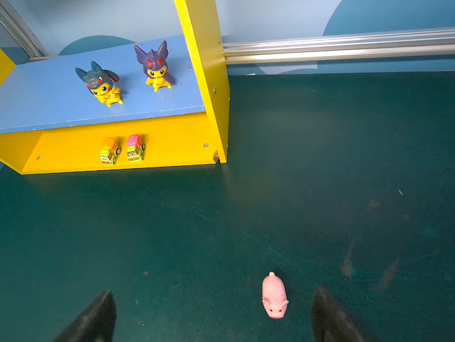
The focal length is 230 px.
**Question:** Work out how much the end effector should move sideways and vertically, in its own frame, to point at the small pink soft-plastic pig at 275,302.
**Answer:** Aligning the claw with the small pink soft-plastic pig at 275,302 in gripper coordinates takes 9.0 cm right and 19.1 cm down.

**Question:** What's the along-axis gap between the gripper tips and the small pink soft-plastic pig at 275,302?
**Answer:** The gripper's remaining advance to be level with the small pink soft-plastic pig at 275,302 is 14.0 cm.

